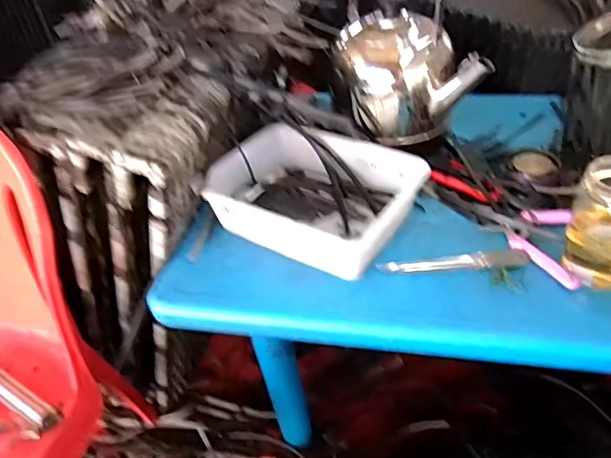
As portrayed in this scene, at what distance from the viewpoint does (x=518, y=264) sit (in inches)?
23.09

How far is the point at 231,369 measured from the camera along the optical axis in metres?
1.120

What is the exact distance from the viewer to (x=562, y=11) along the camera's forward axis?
899 millimetres

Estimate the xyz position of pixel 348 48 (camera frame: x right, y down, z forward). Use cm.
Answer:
(7.0, -29.2, 78.5)

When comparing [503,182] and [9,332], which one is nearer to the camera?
[503,182]

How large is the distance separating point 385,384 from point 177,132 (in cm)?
68.5

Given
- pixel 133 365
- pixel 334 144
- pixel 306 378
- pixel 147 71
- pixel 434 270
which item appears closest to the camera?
pixel 434 270

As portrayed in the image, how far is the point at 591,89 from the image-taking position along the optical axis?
78.5 cm

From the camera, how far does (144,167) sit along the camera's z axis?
1.811ft

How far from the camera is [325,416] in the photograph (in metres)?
0.983

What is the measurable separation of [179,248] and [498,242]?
43.2 cm

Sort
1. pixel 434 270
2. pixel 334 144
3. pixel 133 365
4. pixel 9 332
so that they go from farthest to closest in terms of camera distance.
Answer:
pixel 133 365 > pixel 9 332 > pixel 334 144 > pixel 434 270

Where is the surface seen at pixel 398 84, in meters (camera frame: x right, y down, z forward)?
(0.147, -0.228, 0.761)

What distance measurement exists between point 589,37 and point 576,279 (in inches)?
11.99

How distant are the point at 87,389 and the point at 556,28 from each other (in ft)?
3.210

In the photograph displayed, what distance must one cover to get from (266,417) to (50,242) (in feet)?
1.915

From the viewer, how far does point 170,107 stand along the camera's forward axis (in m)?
0.616

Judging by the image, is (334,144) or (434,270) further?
(334,144)

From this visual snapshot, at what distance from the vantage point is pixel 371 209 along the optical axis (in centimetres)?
70.3

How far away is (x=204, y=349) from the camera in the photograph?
1102 mm

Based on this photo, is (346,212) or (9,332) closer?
(346,212)

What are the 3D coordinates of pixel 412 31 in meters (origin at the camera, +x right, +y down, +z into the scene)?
(0.177, -0.324, 0.794)

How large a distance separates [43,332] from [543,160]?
2.715 feet
